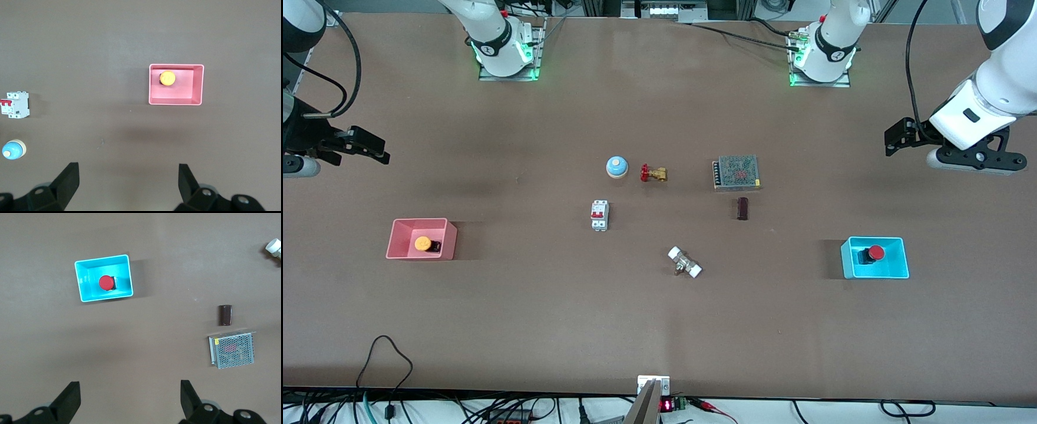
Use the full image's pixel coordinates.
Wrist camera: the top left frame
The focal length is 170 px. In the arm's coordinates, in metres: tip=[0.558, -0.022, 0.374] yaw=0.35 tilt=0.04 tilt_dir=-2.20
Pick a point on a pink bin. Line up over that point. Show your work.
Pink bin: pixel (176, 101)
Going straight down, the gripper lands at: (141, 108)
Error right in the image ≈ 0.104 m
Error up in the image ≈ 0.025 m
Image right, in the arm's axes = (cos(yaw), sin(yaw)) = (cos(0.35), sin(0.35)) = (0.939, 0.343)
Image up, in the arm's axes = (-sin(yaw), cos(yaw)) = (-0.343, 0.939)
Move = error right × image right + error up × image up = 0.104 × (0.939, 0.343) + 0.025 × (-0.343, 0.939) = (0.089, 0.059) m
Goal = tip + move = (0.558, -0.022) + (0.089, 0.059) = (0.647, 0.037) m
Distance to move = √(0.089² + 0.059²) = 0.107 m
Lined up already (within 0.02 m)? 0.107 ≥ 0.02, so no
